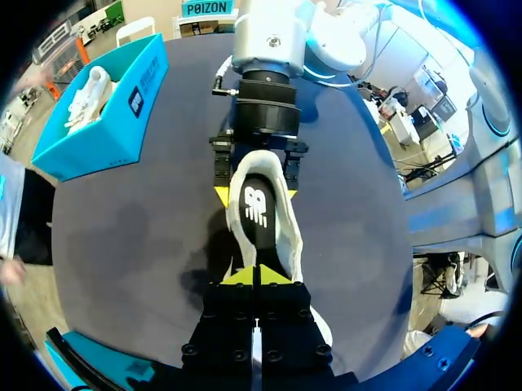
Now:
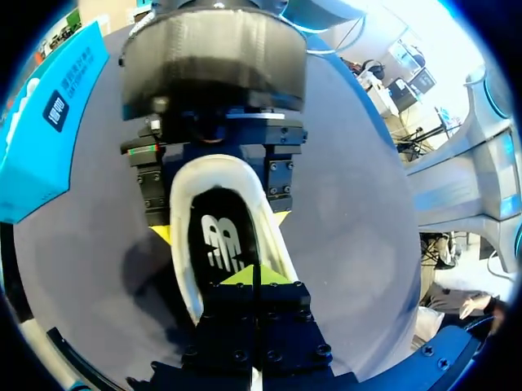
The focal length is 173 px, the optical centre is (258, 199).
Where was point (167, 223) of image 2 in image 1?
[227, 186]
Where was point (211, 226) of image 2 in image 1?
[250, 193]
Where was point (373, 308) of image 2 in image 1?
[364, 296]
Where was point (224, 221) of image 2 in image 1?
[258, 192]
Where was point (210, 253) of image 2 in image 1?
[246, 209]
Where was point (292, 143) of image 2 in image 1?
[299, 151]
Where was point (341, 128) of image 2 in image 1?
[347, 149]
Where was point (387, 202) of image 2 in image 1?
[381, 209]
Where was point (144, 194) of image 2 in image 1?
[216, 167]
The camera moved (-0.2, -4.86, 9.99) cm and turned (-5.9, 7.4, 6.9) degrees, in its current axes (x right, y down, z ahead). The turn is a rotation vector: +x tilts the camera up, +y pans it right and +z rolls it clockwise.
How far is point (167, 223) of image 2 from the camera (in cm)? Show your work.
Match in image 1: (227, 186)
Lens distortion: too large to triangulate
Depth by eye ≈ 12.1 cm
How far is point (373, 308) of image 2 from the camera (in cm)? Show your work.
Match in image 1: (364, 296)
Lens distortion: too large to triangulate
Depth by eye ≈ 20.8 cm
